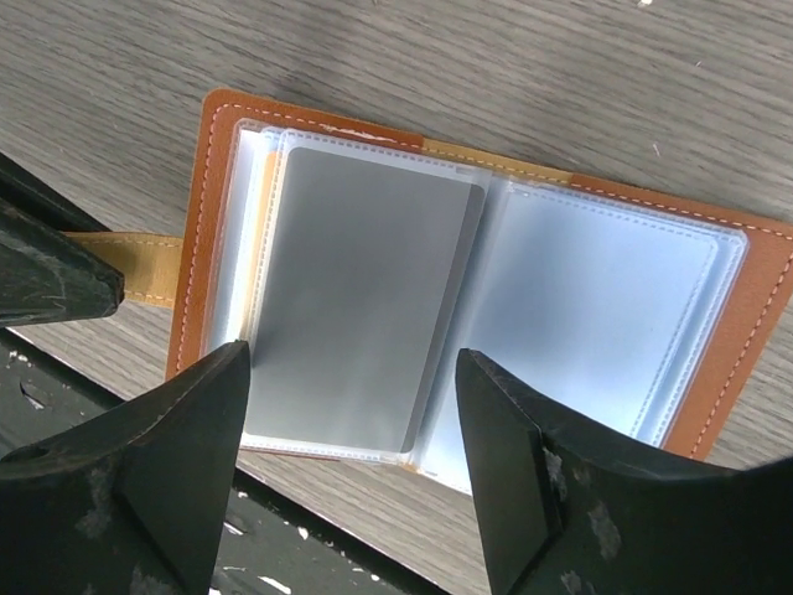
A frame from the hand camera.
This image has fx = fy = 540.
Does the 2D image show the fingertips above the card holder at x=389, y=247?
no

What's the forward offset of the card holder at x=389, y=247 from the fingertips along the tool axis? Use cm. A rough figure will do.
2 centimeters

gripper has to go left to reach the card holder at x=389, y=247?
no

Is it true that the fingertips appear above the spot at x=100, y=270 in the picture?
no

